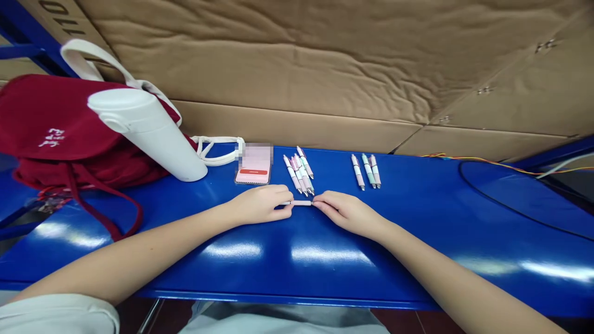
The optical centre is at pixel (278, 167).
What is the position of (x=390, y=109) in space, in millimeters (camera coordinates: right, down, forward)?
(250, -172, 326)

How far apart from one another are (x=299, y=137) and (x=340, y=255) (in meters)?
0.353

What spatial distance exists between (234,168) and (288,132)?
19.3 cm

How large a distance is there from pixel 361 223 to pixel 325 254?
3.57 inches

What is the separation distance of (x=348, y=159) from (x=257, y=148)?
0.258 m

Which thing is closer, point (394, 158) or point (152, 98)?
point (152, 98)

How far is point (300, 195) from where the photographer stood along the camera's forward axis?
30.8cm

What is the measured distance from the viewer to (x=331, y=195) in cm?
26.1

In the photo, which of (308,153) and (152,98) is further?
(308,153)

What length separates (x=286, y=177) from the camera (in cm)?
34.2

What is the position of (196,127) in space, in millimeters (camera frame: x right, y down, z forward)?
(-214, -141, 385)

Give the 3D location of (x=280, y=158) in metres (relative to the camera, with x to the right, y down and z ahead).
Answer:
(0.007, -0.034, 0.386)

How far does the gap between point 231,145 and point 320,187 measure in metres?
0.288

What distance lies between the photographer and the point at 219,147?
41.4cm

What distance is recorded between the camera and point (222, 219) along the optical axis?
22.3cm

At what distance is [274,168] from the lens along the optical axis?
0.363 metres

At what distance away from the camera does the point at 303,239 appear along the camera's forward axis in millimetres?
248

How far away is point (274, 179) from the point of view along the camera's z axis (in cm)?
33.7

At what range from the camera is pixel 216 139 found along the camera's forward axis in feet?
1.343

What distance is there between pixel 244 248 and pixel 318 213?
14.5 cm

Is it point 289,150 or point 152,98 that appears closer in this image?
point 152,98
